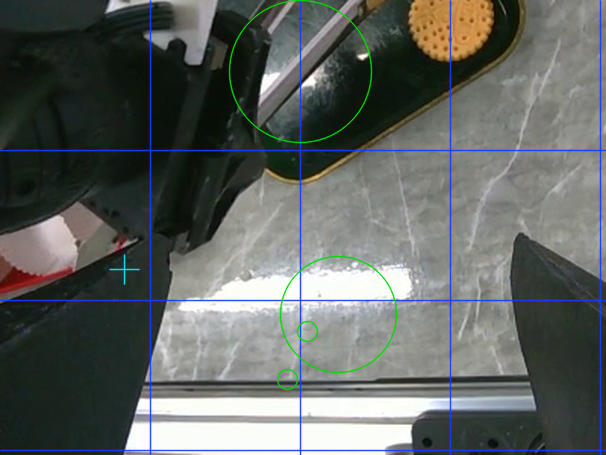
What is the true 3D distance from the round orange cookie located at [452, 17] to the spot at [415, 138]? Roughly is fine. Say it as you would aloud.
three inches
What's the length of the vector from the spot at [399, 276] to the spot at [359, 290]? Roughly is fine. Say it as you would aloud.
one inch
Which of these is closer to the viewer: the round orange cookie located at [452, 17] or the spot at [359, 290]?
the round orange cookie located at [452, 17]
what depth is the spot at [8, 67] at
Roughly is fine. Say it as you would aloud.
five inches
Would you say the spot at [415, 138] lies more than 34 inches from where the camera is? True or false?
false
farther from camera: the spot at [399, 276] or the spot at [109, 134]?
the spot at [399, 276]
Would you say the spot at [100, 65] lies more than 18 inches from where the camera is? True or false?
false
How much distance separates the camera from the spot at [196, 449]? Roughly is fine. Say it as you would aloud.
eighteen inches
